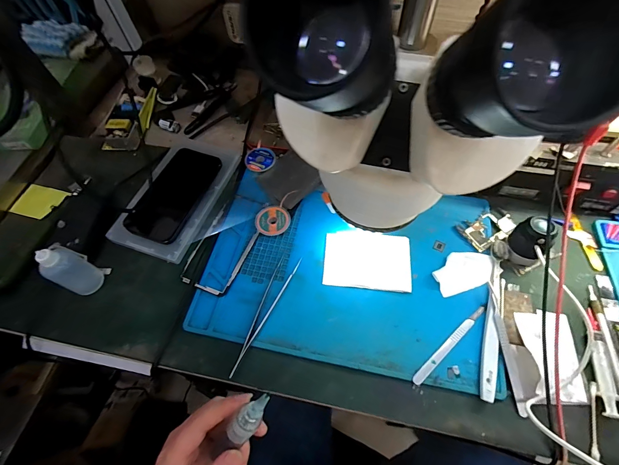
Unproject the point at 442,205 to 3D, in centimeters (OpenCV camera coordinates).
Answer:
(18.7, -3.8, 43.8)

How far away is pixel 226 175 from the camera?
0.46 metres

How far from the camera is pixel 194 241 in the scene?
0.41 metres

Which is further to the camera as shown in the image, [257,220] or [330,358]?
[257,220]

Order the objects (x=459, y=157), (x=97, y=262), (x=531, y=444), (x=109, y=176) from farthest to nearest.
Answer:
(x=109, y=176) > (x=97, y=262) > (x=531, y=444) > (x=459, y=157)

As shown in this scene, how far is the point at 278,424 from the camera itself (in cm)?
52.0

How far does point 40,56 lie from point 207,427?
50.5 centimetres

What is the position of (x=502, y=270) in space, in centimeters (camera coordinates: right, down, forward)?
(23.2, 4.6, 37.7)

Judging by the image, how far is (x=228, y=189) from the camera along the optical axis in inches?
17.87

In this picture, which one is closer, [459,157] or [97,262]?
[459,157]

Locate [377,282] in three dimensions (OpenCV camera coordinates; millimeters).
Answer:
(82, 60, 379)

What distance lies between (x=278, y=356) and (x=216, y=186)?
9.74 inches

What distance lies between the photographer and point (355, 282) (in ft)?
1.25

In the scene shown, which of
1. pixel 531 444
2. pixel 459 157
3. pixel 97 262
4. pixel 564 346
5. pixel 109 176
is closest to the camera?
pixel 459 157

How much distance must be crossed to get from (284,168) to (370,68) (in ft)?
1.12

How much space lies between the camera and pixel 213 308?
372 millimetres

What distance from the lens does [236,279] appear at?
38.8cm

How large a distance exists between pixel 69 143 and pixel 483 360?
2.139 feet

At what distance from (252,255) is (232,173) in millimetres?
137

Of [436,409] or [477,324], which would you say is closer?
[436,409]

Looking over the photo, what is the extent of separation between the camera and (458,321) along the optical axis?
0.35 metres

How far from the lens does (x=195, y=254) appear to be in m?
0.41

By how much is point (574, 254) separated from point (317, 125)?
408 mm
